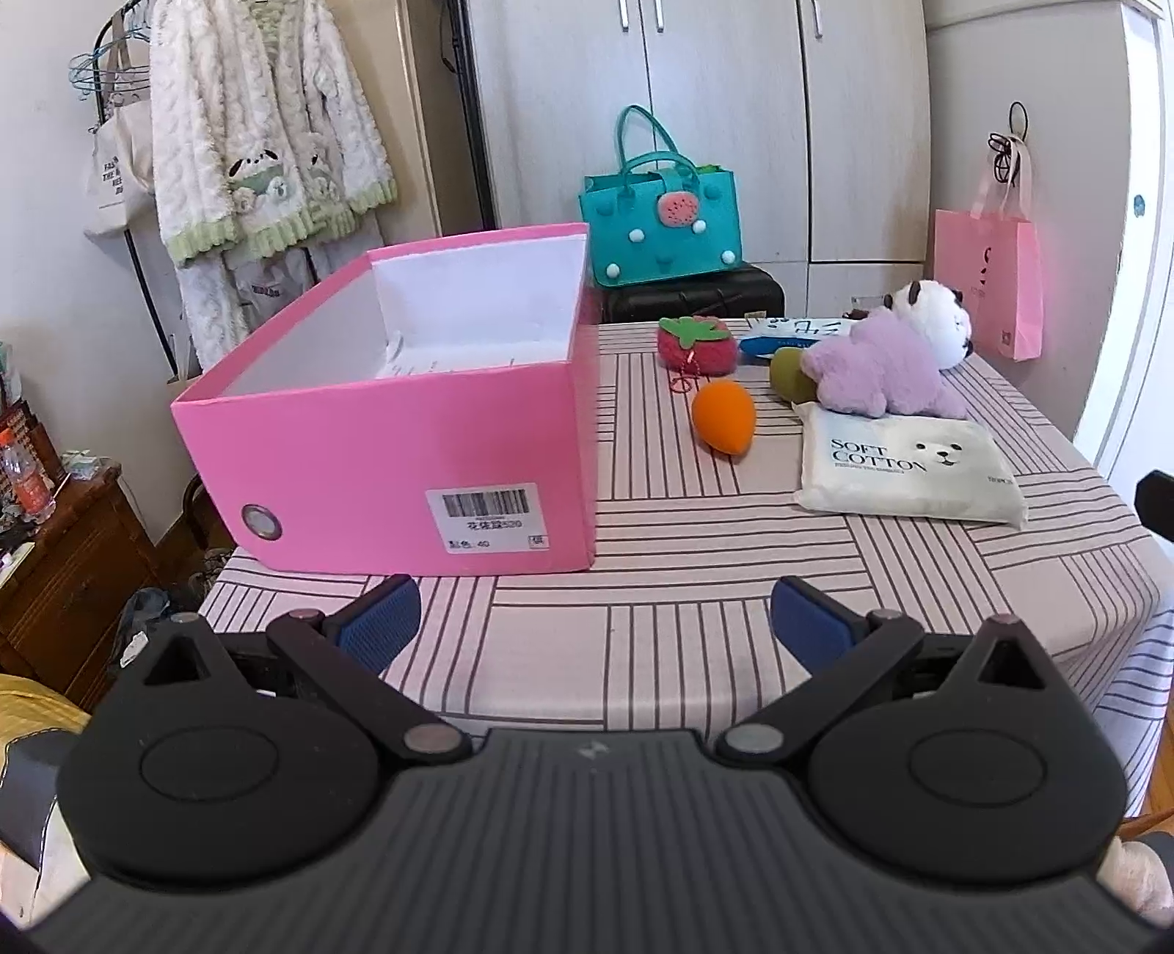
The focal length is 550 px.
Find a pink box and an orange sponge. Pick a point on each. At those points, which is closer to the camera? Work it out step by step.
Pink box: pixel (405, 422), depth ≈ 20.1 cm
Orange sponge: pixel (723, 415), depth ≈ 30.2 cm
Compare the depths: 20.1 < 30.2
Closer to the camera: pink box
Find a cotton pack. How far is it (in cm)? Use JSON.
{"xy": [862, 465], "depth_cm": 26.3}
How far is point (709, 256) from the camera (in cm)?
95.4
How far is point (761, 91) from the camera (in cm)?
91.0
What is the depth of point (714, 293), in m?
0.951
